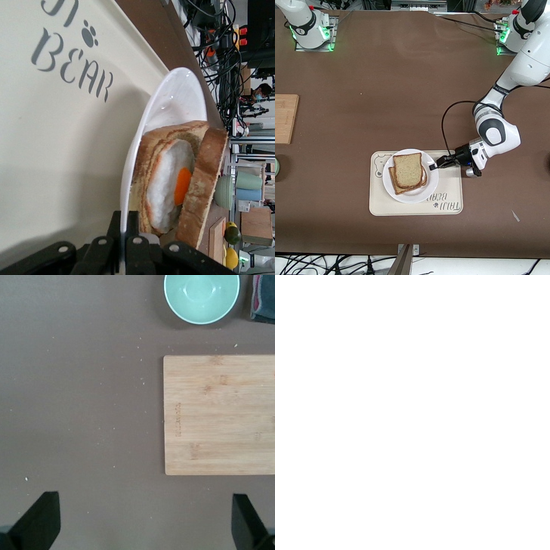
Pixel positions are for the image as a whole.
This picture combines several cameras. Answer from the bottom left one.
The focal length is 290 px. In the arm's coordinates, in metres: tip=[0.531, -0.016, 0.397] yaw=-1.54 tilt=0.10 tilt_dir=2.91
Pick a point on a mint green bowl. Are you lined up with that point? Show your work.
Mint green bowl: at (202, 285)
Spot straight below the gripper: (165, 381)
Error right in the picture: about 0.066 m
Error up in the picture: about 0.168 m
Picture right, in the arm's axes = (cos(yaw), sin(yaw)) = (cos(-1.54), sin(-1.54)) = (0.031, -1.000)
Picture up, in the arm's axes = (-sin(yaw), cos(yaw)) = (1.000, 0.031)
Move = error right * picture right + error up * picture up = 0.066 * (0.031, -1.000) + 0.168 * (1.000, 0.031) = (0.170, -0.061) m
Goal = tip + move = (0.531, -0.016) + (0.170, -0.061) = (0.701, -0.077) m
Length of the move = sqrt(0.170^2 + (-0.061)^2) = 0.181 m
Lined up (within 0.02 m)? 0.181 >= 0.02, so no
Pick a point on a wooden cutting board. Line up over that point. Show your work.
Wooden cutting board: at (249, 414)
Spot straight below the gripper: (165, 381)
Error right in the picture: about 0.158 m
Error up in the picture: about -0.064 m
Picture right, in the arm's axes = (cos(yaw), sin(yaw)) = (cos(-1.54), sin(-1.54)) = (0.031, -1.000)
Picture up, in the arm's axes = (-sin(yaw), cos(yaw)) = (1.000, 0.031)
Move = error right * picture right + error up * picture up = 0.158 * (0.031, -1.000) + (-0.064) * (1.000, 0.031) = (-0.059, -0.160) m
Goal = tip + move = (0.531, -0.016) + (-0.059, -0.160) = (0.472, -0.176) m
Length of the move = sqrt((-0.059)^2 + (-0.160)^2) = 0.171 m
Lined up to begin with (within 0.02 m)? 0.171 >= 0.02, so no
